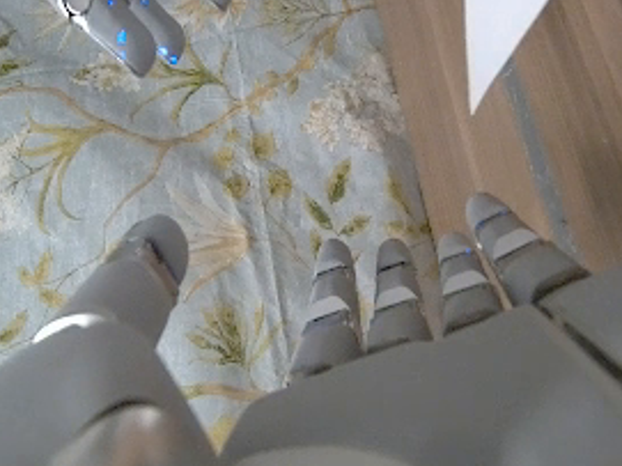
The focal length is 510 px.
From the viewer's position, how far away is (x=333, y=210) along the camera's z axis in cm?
52.0

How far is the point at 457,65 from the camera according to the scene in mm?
356

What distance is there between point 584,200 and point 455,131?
17.4 cm

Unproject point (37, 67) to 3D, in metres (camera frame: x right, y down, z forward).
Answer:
(-0.329, -0.184, 0.616)

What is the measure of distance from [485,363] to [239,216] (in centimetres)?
46.1

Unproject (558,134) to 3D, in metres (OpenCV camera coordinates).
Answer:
(0.115, -0.042, 0.234)

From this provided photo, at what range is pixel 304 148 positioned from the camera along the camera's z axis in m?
0.548

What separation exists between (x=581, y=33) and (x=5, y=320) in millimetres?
535

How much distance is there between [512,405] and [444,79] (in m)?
0.362

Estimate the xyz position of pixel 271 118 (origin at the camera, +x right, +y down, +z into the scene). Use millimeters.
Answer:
(-43, -118, 564)

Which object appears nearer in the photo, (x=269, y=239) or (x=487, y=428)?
(x=487, y=428)

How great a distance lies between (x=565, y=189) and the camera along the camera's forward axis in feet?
0.780

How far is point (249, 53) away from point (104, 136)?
0.607ft

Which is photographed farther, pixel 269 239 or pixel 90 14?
pixel 269 239

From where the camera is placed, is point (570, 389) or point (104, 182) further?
point (104, 182)

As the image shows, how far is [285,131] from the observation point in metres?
0.557

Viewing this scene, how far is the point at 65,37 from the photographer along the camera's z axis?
638 mm

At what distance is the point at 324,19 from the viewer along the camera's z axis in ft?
1.979

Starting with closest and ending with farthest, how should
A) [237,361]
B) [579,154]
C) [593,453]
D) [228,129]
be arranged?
[593,453] < [579,154] < [237,361] < [228,129]

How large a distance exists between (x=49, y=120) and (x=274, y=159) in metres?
0.263

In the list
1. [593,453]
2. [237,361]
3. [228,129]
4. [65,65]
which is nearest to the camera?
[593,453]

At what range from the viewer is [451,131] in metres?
0.398

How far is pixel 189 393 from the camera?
445 millimetres
